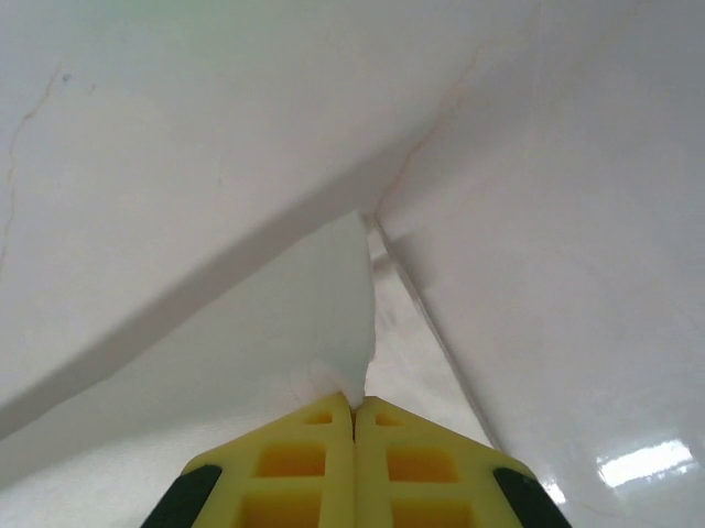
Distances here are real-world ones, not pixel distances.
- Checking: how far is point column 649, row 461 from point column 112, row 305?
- Straight line: 0.292 meters.
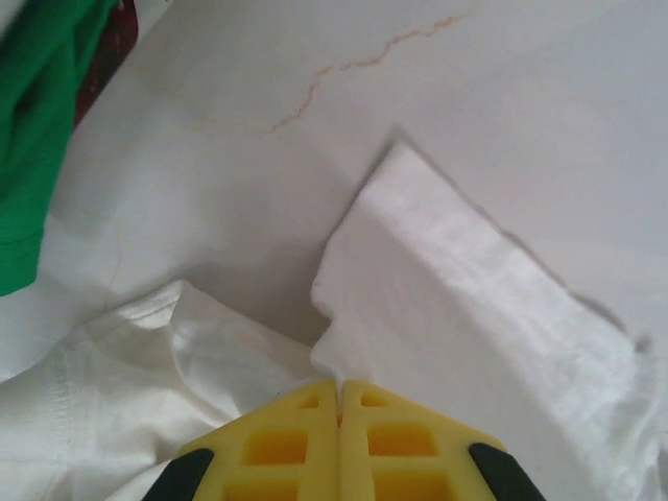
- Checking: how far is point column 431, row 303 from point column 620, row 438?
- Straight line: 0.136 meters.
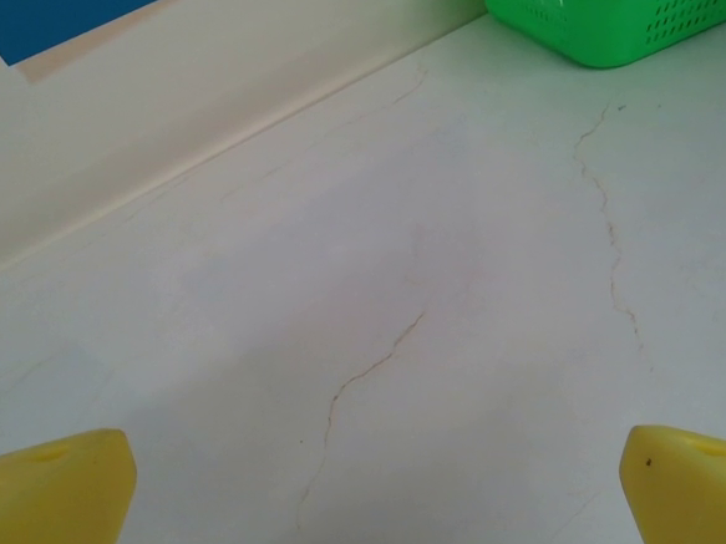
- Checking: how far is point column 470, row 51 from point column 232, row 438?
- Straight line: 0.414 meters.
